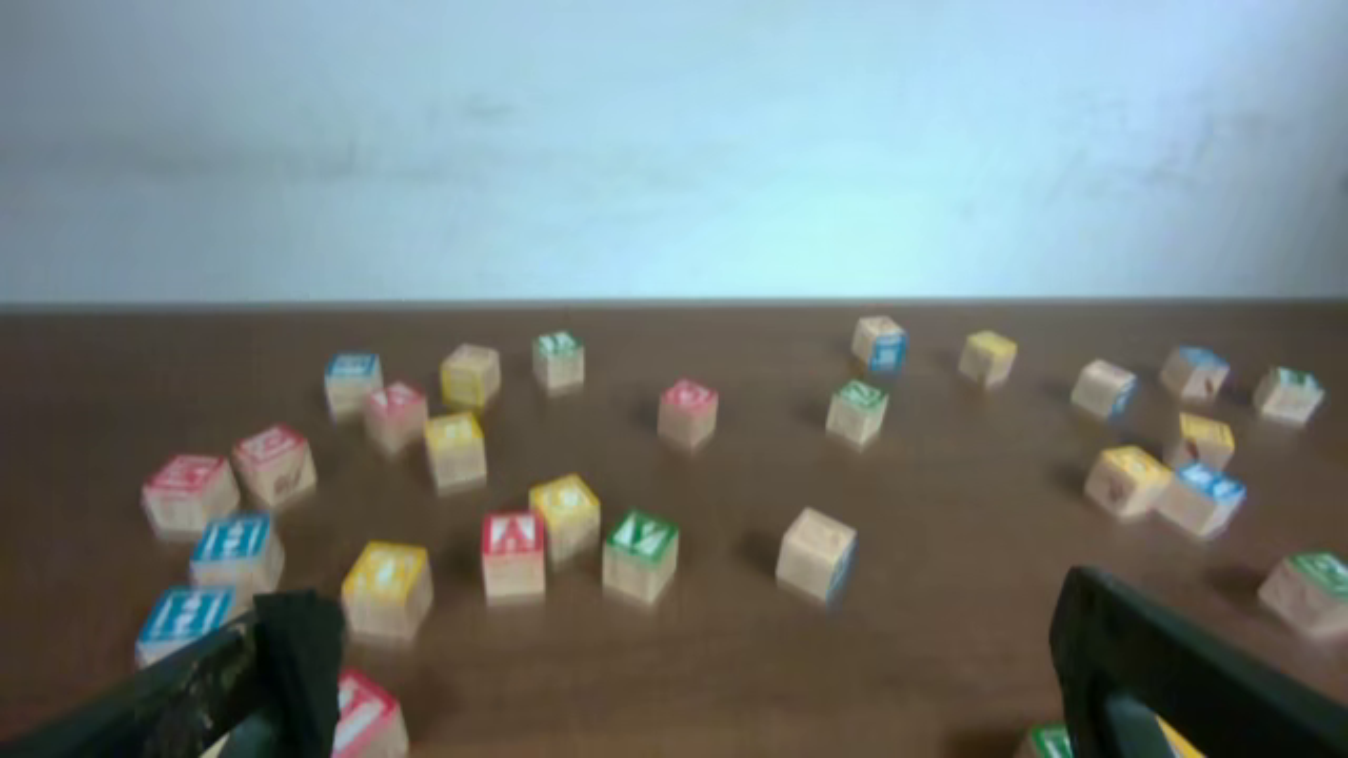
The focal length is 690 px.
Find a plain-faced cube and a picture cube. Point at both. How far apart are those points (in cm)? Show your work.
Plain-faced cube: pixel (1130, 481), depth ≈ 42.9 cm
Picture cube: pixel (643, 540), depth ≈ 35.4 cm
Gap in the image plane ≈ 30.5 cm
Depth gap = 42.9 - 35.4 = 7.5 cm
Straight-line distance = sqrt(gap in the image plane^2 + depth gap^2) = sqrt(30.5^2 + 7.5^2) = 31.4 cm
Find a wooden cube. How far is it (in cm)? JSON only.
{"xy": [190, 493], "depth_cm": 36.0}
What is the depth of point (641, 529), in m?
0.360
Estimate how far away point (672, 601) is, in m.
0.360
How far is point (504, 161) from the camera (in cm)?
57.4
